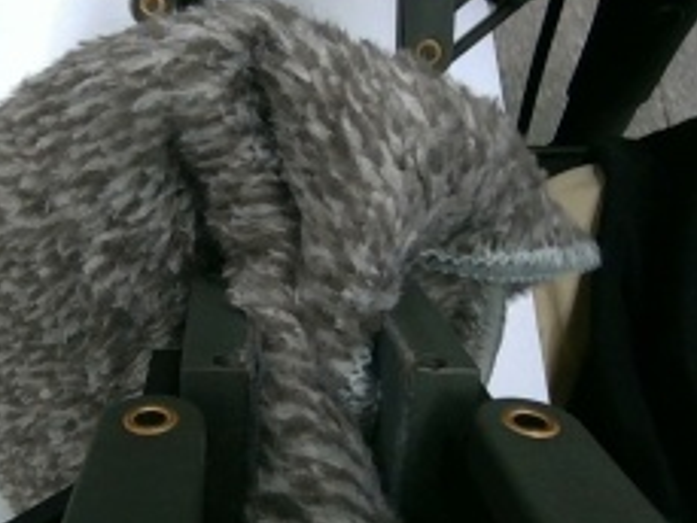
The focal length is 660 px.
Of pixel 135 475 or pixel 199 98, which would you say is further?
pixel 199 98

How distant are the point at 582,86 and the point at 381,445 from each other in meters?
0.504

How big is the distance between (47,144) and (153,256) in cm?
2.1

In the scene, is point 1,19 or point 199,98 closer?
point 199,98

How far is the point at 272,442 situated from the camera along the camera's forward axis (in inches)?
3.01

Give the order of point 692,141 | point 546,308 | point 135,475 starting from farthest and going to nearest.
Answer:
point 692,141 → point 546,308 → point 135,475

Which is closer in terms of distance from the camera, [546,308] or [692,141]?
[546,308]

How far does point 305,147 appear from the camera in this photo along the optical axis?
0.079 m

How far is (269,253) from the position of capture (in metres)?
0.084

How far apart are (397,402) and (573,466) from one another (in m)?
0.019

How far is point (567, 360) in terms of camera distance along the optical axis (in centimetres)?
36.7

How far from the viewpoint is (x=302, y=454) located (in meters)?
0.075

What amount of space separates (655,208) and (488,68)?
0.146 metres

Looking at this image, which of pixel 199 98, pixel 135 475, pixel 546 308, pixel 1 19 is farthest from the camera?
pixel 546 308

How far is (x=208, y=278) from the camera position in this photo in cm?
8.9

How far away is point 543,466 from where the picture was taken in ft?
0.219

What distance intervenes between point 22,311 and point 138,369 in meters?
0.018

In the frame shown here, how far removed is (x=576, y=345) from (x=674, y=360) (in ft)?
0.160

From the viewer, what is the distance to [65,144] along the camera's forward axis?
0.083 m

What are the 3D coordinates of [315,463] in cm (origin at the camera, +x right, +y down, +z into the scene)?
(-0.4, 2.3, 7.5)

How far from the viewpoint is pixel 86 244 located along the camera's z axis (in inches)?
3.29

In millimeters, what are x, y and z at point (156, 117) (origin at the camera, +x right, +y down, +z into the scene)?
(-24, -18, 80)

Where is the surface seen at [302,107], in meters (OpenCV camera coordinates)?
(-0.006, -0.018, 0.079)
